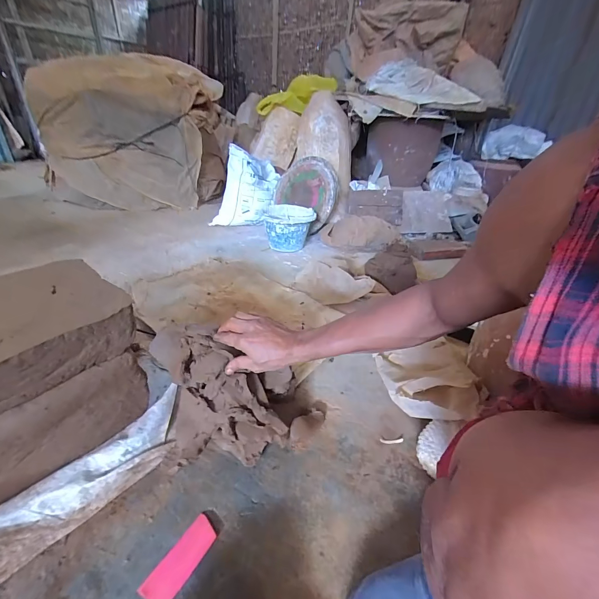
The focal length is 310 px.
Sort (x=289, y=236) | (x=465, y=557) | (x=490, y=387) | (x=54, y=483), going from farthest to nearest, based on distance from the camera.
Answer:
(x=289, y=236)
(x=490, y=387)
(x=54, y=483)
(x=465, y=557)

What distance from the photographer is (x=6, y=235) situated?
4.671ft

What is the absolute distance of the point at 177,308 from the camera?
959 millimetres

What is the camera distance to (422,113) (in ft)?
4.75

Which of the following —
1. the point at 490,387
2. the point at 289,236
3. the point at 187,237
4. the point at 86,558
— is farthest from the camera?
the point at 187,237

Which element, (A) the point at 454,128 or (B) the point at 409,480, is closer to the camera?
(B) the point at 409,480

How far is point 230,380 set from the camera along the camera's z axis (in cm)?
55.4

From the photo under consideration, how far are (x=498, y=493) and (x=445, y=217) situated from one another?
1.81 m

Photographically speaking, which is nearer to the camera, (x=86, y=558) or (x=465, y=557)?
(x=465, y=557)

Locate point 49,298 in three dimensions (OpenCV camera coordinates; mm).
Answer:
(-408, -1, 505)

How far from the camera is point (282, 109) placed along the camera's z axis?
1.84 m

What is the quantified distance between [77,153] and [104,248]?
96.7 centimetres

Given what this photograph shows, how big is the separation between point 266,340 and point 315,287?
2.003ft

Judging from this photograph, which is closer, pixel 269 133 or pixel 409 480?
pixel 409 480

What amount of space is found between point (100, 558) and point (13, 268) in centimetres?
119.8

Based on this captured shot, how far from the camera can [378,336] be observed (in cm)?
45.0

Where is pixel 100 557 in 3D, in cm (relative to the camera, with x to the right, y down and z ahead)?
(-28.1, 36.6, 43.9)

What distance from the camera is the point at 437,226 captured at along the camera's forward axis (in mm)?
1678

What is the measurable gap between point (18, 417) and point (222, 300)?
0.62 metres

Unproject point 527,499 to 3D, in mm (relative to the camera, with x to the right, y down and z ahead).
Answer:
(87, 77, 118)

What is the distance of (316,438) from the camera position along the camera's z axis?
619 millimetres

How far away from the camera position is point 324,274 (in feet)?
3.59

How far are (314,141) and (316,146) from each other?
0.03 m
